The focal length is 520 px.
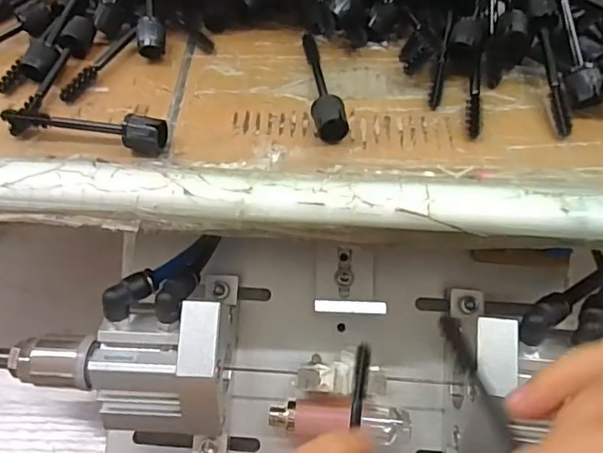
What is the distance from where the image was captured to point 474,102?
27.6 cm

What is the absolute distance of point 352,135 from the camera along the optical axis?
275 mm

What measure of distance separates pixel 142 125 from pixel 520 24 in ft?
0.672

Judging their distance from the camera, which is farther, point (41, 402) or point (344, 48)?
point (41, 402)

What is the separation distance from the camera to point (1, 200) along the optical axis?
247 mm

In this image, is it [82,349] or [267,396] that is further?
[267,396]

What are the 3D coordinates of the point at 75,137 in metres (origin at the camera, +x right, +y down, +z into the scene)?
(-0.121, -0.048, 0.277)

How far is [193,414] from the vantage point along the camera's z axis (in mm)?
295

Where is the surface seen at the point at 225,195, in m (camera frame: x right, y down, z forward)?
(-0.035, -0.015, 0.237)

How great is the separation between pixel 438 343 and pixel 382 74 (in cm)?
16.8

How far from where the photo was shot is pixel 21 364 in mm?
286

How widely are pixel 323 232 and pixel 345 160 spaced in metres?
0.043

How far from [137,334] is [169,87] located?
0.464 ft

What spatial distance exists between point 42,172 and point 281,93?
0.132 metres

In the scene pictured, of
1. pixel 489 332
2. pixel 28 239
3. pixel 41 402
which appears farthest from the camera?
pixel 28 239

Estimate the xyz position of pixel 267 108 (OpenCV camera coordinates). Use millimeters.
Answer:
(-19, -67, 289)

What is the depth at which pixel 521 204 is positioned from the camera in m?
0.230

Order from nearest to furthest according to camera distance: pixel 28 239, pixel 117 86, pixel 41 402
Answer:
pixel 117 86 < pixel 41 402 < pixel 28 239

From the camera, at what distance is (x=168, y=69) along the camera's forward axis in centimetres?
31.2

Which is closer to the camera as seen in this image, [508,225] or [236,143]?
[508,225]

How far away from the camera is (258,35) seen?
0.328 m

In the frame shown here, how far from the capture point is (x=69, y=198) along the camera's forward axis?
9.57 inches

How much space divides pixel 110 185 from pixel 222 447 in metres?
0.165
